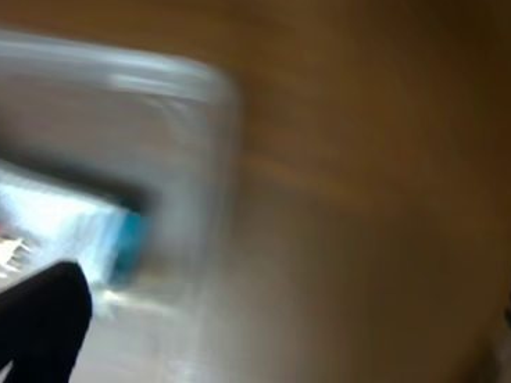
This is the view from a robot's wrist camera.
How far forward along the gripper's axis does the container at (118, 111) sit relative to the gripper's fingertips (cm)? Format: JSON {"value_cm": 22.8}
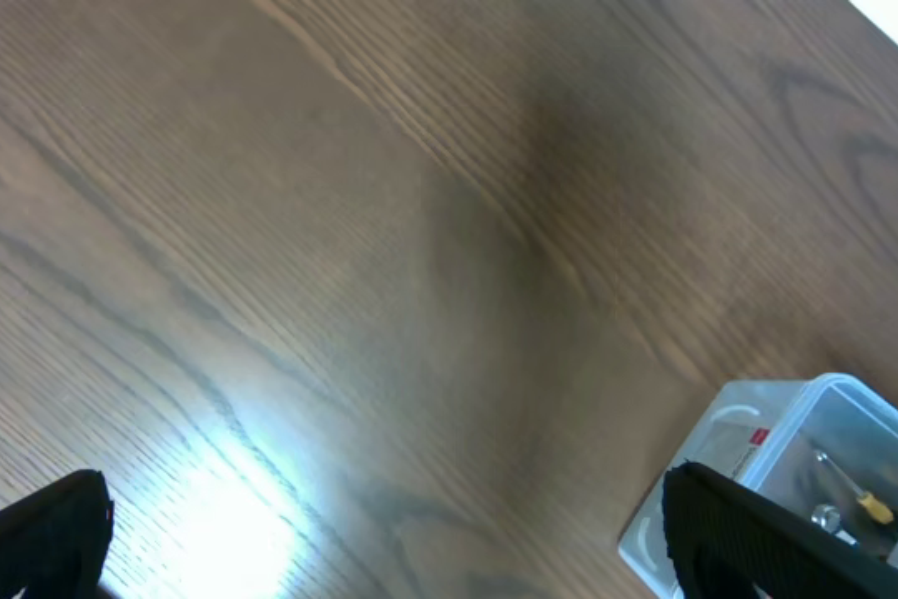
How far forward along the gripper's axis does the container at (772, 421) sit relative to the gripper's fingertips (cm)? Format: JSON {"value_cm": 19.5}
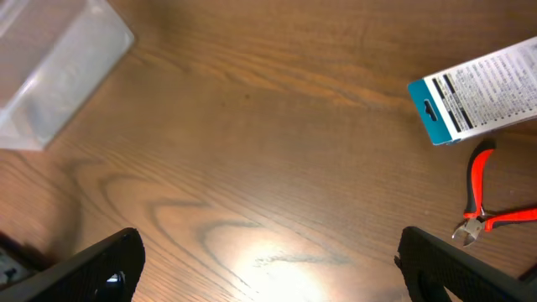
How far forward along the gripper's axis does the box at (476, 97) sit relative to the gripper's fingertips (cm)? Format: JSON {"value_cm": 20.2}
